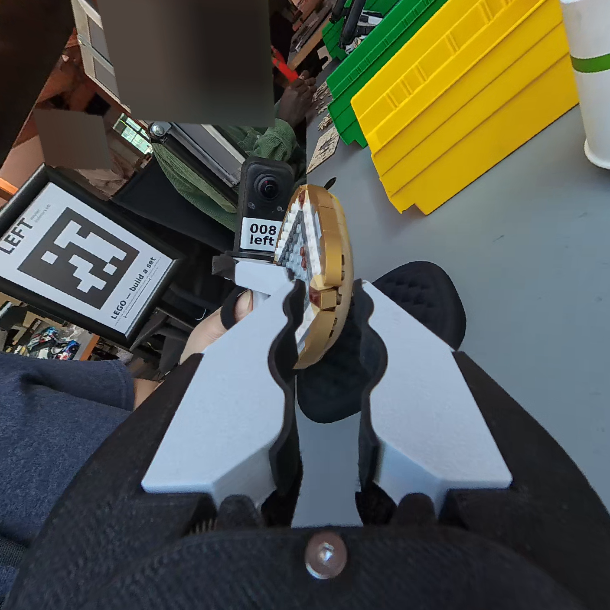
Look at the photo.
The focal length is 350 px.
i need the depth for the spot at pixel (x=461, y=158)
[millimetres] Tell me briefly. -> Roughly 339 millimeters.
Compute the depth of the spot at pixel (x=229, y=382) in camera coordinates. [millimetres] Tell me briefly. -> Its depth is about 87 millimeters.
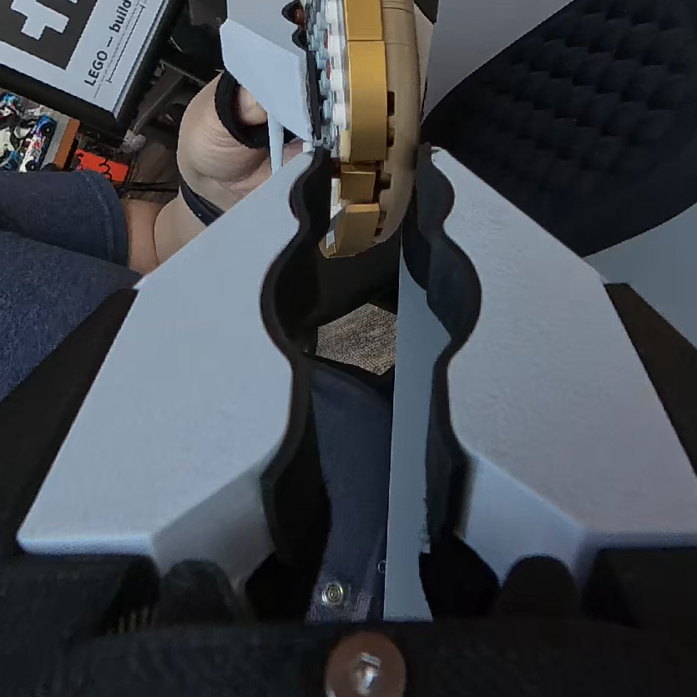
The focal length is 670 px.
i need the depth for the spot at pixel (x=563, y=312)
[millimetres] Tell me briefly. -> Roughly 89 millimeters.
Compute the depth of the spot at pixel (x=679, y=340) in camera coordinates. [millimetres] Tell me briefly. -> Its depth is about 85 millimeters.
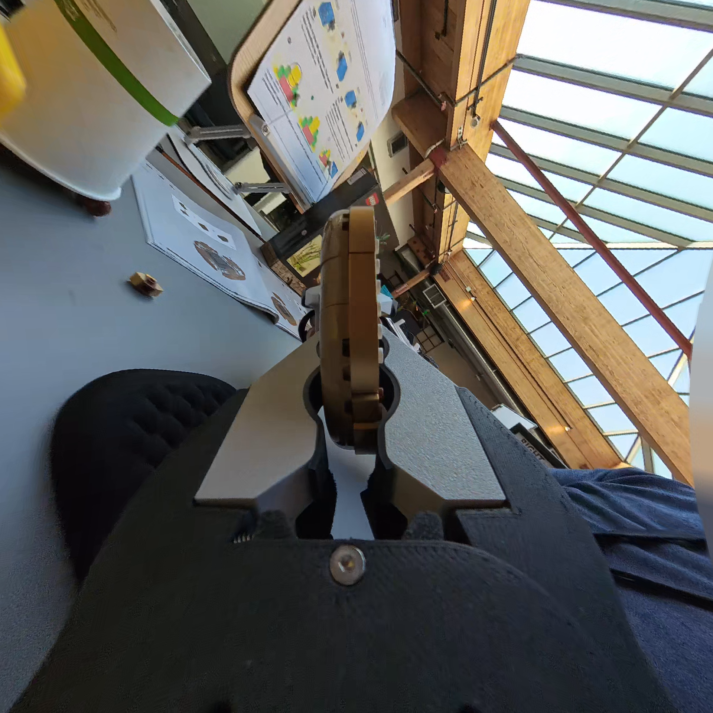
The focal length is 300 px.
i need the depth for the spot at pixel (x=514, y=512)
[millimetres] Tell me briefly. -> Roughly 61 millimeters.
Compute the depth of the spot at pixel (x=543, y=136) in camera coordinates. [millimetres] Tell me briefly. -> Its depth is about 4889 millimeters.
